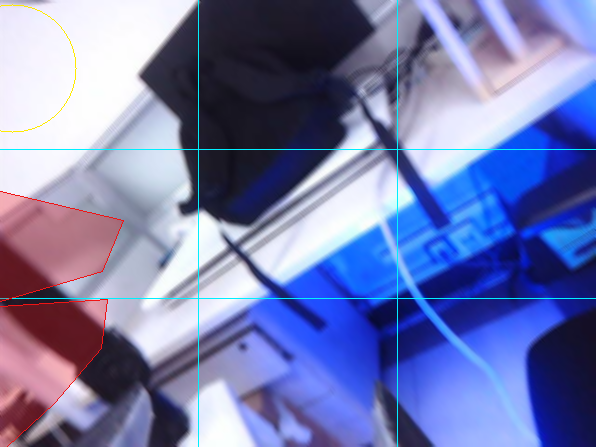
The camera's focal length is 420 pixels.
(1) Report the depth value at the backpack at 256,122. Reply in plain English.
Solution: I'd estimate 32.0 inches.
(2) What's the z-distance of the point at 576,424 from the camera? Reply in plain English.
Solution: It's roughly 19.3 inches from the lens.
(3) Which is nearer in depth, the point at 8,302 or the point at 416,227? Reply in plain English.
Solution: The point at 8,302 is the nearer one.
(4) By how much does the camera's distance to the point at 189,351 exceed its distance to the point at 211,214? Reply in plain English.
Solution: 5.6 inches more distance.
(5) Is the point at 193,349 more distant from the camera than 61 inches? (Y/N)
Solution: N
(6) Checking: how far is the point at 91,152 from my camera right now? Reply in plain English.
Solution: The depth is 54.9 inches.
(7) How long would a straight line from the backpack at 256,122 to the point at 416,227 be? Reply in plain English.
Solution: It comes to 29.0 inches.
